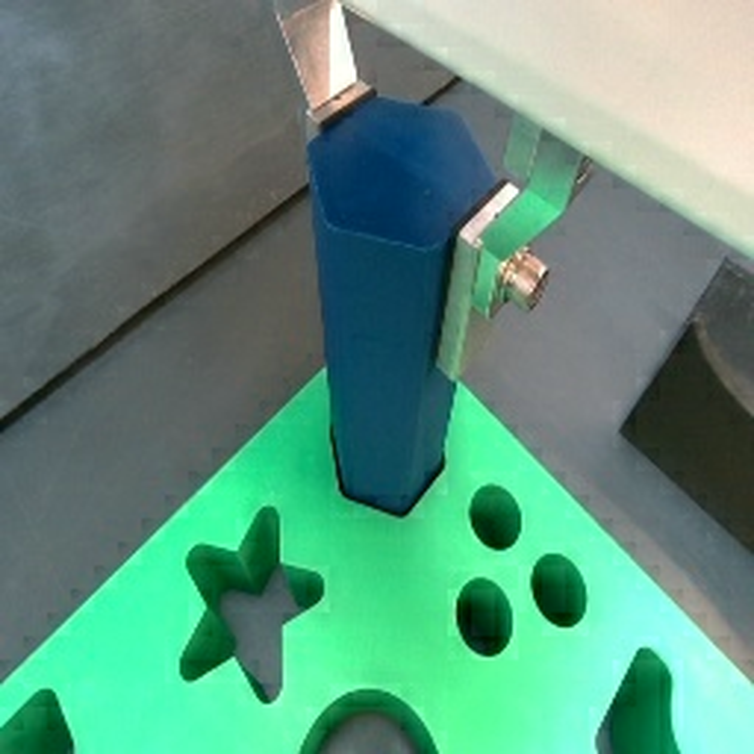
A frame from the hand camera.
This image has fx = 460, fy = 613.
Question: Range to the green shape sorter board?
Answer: Approx. 7.4 inches

